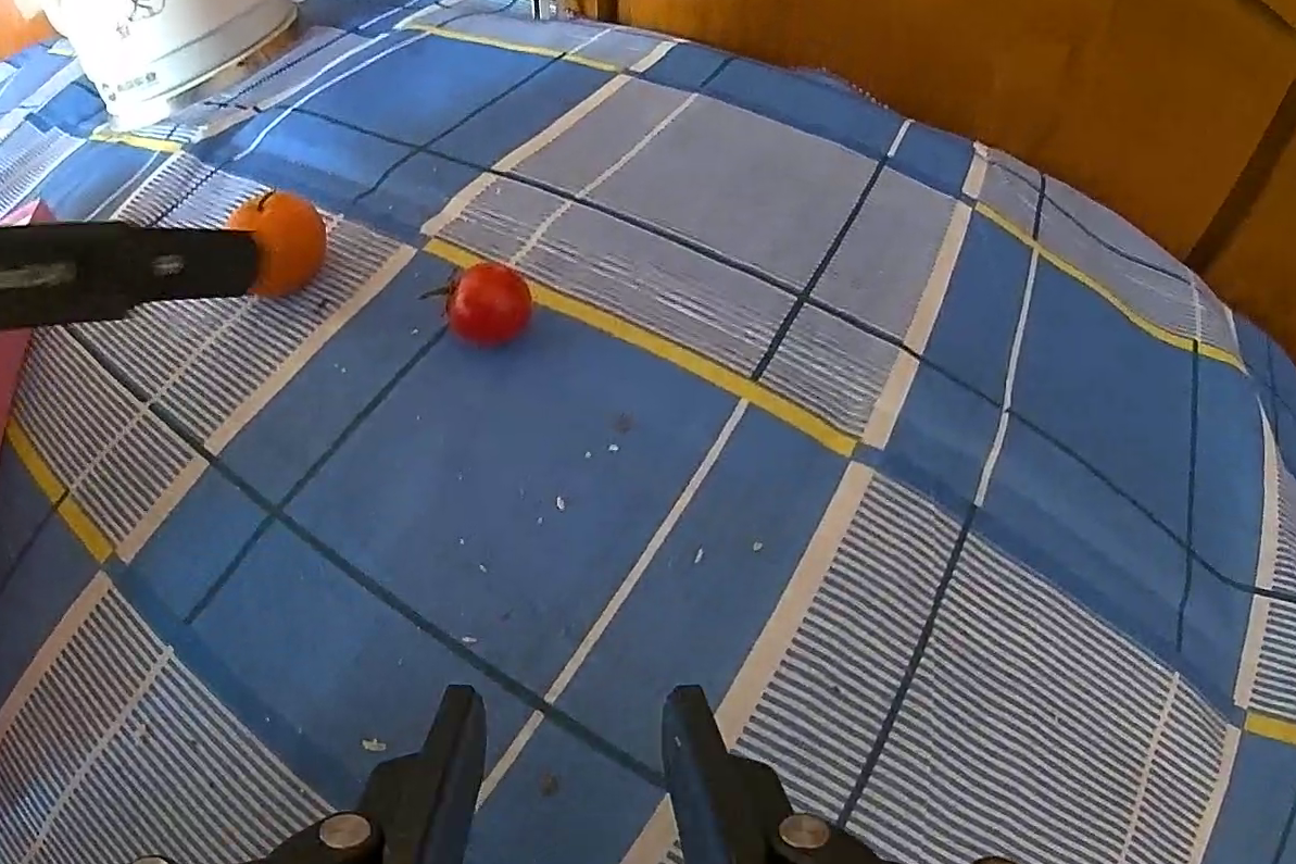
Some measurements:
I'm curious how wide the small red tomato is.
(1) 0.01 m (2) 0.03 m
2
